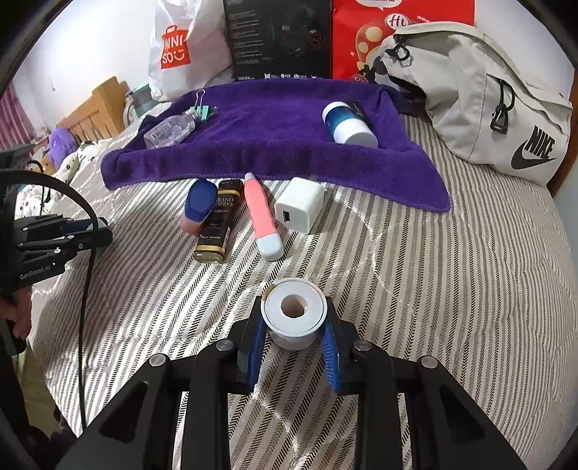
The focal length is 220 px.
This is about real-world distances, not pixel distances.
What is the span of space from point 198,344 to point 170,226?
0.107 m

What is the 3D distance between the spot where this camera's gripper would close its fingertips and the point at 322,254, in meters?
0.041

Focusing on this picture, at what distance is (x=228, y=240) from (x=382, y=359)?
0.430 feet

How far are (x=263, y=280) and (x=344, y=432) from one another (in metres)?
0.107

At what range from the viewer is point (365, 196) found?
173 mm

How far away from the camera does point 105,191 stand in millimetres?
224

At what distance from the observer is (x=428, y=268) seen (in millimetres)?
137

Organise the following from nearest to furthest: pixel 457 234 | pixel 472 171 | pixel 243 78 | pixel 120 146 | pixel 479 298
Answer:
pixel 479 298
pixel 457 234
pixel 472 171
pixel 120 146
pixel 243 78

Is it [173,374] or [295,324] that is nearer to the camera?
[173,374]

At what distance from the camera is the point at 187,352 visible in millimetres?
115

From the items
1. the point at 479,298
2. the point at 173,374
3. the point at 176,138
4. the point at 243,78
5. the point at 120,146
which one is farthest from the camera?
the point at 243,78

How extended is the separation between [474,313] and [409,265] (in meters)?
0.064

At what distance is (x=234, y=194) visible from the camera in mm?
175

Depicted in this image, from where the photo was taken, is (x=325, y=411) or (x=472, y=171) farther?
(x=472, y=171)

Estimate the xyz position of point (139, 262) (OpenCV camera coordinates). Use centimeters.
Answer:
(-12.9, 1.4, 15.3)

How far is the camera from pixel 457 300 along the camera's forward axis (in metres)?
0.121

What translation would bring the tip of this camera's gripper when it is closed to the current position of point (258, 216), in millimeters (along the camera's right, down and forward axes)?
(-26, -58, 28)

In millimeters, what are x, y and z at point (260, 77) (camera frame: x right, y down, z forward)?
(-69, -345, 357)

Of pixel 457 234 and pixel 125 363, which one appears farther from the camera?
pixel 457 234

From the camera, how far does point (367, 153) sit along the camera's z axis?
153mm

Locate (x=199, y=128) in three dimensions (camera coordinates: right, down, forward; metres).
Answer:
(-0.135, -0.167, 0.264)

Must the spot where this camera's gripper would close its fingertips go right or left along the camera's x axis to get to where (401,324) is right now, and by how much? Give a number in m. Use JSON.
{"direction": "right", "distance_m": 0.065}

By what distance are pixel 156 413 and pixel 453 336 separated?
159mm

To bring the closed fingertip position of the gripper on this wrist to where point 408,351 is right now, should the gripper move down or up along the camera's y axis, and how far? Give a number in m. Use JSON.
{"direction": "down", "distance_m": 0.026}

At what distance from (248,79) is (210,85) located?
0.278 ft

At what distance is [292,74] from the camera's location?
33.3 centimetres

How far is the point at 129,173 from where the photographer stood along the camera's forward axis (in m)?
0.211
